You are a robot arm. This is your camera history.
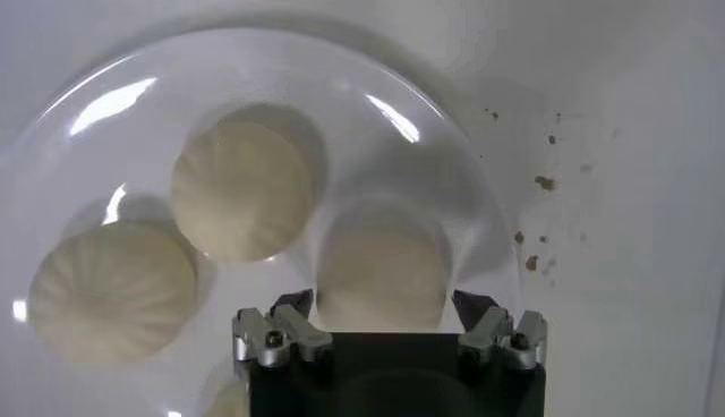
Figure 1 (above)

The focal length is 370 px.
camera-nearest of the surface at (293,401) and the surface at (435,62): The surface at (293,401)
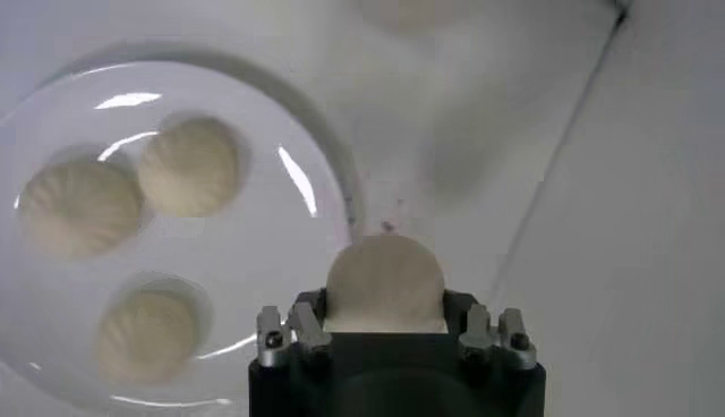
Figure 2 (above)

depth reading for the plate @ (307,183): 36 cm
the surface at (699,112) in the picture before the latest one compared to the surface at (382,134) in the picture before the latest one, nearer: The surface at (382,134) in the picture before the latest one
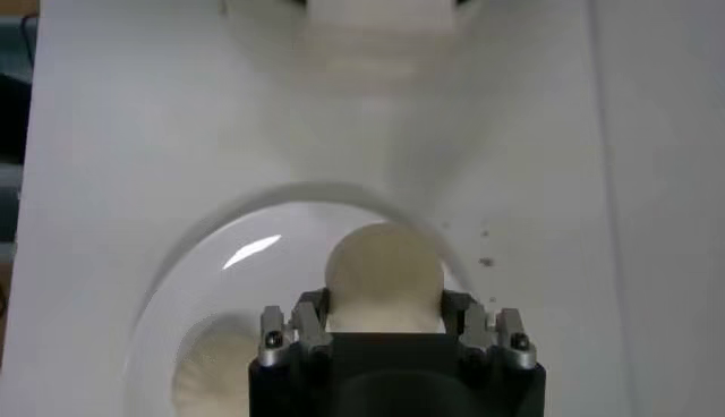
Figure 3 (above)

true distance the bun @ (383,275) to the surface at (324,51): 28 cm
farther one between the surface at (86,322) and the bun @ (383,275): The surface at (86,322)
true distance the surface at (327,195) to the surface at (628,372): 37 cm
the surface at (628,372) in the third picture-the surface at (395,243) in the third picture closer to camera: The surface at (395,243) in the third picture
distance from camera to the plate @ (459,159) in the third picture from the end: 22 cm
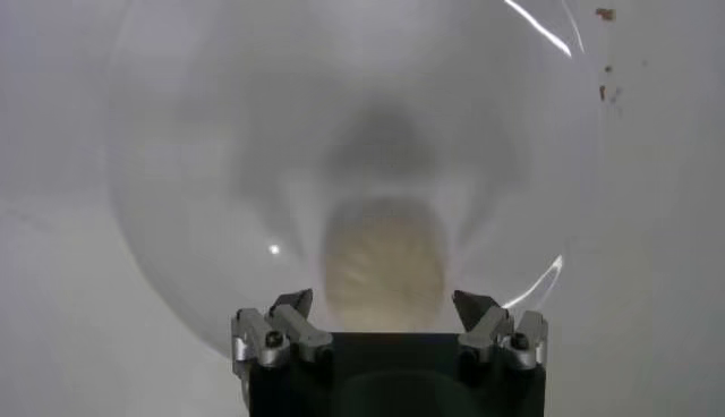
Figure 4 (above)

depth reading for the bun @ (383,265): 26 cm
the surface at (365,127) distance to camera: 26 cm
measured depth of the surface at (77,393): 26 cm
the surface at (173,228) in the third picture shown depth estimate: 35 cm
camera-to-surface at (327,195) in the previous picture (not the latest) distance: 38 cm
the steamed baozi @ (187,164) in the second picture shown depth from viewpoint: 31 cm
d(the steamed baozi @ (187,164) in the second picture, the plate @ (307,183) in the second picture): 11 cm
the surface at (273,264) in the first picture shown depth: 24 cm
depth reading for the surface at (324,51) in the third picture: 39 cm
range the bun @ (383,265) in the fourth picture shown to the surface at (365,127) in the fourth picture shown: 10 cm
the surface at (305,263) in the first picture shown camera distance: 24 cm
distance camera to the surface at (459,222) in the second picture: 42 cm
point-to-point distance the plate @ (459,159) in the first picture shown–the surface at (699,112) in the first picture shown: 19 cm
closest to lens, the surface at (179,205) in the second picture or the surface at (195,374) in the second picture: The surface at (179,205) in the second picture
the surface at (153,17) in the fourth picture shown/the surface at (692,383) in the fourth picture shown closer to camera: The surface at (153,17) in the fourth picture shown
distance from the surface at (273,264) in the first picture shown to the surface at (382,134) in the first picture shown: 11 cm
